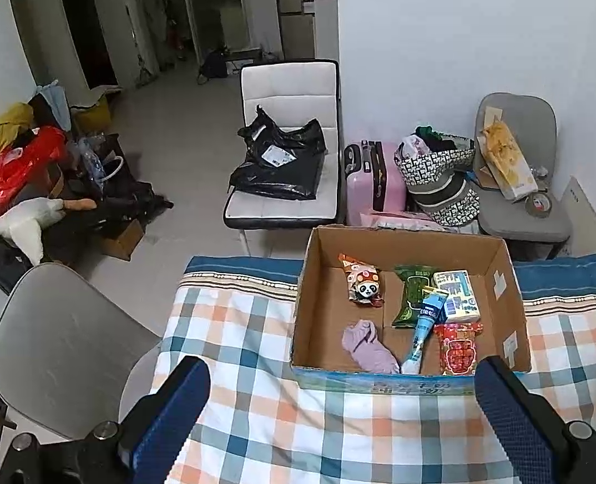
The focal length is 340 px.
Pixel (194, 453) sits 16.3 inches from the camera.
Measured from the camera, pixel (252, 50) is 140.1 inches away.
From the camera's viewpoint, the closer of pixel (384, 12) and pixel (341, 58) is pixel (384, 12).
For pixel (564, 342) versus pixel (134, 186), the deeper object is pixel (134, 186).
Pixel (384, 12) and pixel (564, 342) are 45.3 inches apart.
Between pixel (194, 453) and pixel (252, 50), the distance is 160.2 inches.
Pixel (439, 49) appears at a camera distance of 40.8 inches.
